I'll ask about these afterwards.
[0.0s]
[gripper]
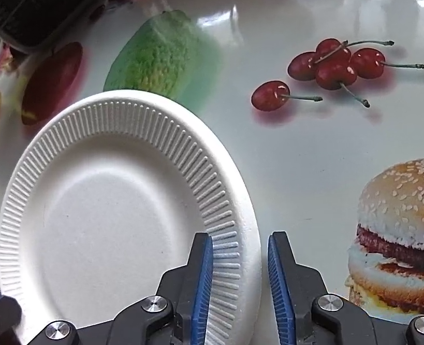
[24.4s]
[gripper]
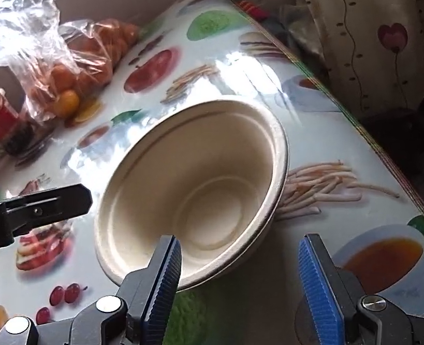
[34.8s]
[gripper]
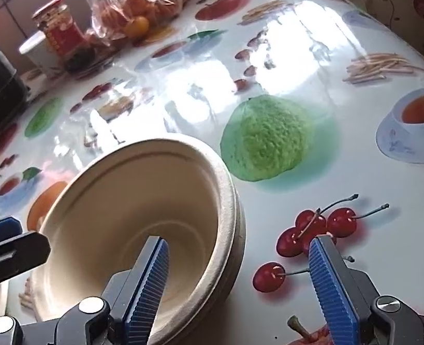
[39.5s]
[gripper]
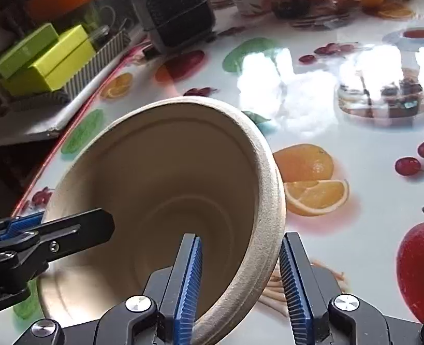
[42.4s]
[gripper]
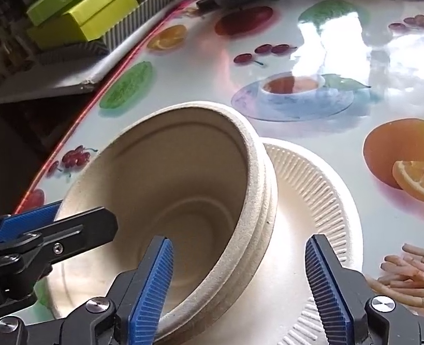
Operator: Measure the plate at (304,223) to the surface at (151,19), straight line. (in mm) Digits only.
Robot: 553
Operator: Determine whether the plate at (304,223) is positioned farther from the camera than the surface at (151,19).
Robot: no
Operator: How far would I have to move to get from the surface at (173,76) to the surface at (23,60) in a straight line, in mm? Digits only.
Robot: 680
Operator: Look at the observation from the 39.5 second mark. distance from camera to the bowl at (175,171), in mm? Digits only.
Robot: 180
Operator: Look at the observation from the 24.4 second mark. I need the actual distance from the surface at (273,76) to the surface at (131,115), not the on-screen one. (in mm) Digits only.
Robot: 175
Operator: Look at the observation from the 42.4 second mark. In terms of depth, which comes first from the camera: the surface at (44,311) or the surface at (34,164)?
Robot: surface at (44,311)
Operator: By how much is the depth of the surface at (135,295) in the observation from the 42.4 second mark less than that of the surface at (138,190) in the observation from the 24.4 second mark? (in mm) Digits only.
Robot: 137
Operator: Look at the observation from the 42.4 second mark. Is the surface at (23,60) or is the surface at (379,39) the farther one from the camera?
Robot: surface at (23,60)
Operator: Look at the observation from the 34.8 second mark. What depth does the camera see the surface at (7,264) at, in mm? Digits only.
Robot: 133
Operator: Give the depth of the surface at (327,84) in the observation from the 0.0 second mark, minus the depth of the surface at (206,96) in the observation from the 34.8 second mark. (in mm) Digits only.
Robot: -163
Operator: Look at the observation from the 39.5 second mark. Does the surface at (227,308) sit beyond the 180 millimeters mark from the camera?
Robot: no
